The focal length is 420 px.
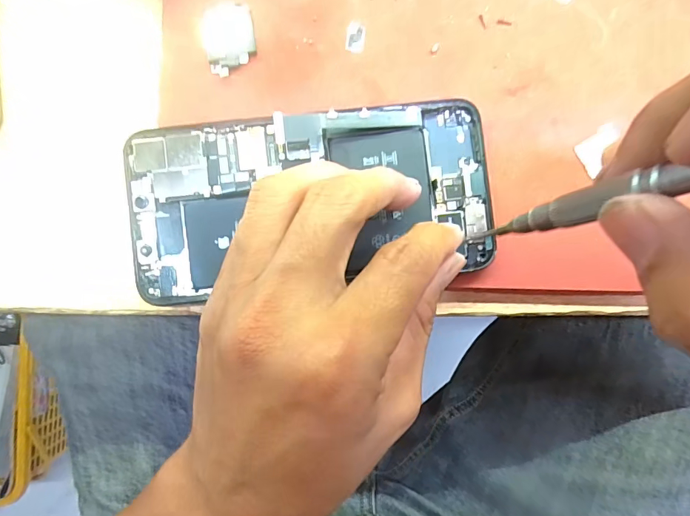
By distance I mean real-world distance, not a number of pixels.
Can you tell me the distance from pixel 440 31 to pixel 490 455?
30.2 centimetres

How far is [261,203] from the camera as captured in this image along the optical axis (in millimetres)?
135

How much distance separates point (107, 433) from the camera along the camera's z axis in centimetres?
28.0

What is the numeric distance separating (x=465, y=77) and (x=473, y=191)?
5.3 centimetres

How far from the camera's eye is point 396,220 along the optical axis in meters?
0.18

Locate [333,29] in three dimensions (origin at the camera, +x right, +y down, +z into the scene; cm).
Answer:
(-0.6, -10.4, 19.3)

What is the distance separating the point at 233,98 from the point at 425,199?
0.315 ft

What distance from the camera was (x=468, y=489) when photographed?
1.088 feet

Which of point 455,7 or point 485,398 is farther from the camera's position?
point 485,398

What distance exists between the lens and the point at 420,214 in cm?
18.7

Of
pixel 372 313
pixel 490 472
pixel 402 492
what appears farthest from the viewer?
pixel 402 492

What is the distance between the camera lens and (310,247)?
123 millimetres

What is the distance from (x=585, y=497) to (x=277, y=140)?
30.1cm

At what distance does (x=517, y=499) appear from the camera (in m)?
0.30

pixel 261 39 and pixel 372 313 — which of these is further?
pixel 261 39

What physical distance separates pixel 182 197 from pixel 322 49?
0.09 m

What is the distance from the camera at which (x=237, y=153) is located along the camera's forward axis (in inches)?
7.17

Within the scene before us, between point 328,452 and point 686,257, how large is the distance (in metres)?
0.10

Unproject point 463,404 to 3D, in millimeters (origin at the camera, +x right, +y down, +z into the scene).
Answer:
(104, 129, 369)

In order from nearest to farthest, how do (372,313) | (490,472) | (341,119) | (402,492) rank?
1. (372,313)
2. (341,119)
3. (490,472)
4. (402,492)

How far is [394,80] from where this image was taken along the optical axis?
193 millimetres

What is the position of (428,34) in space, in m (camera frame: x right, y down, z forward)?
(0.038, -0.102, 0.195)

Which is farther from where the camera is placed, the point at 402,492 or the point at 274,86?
the point at 402,492
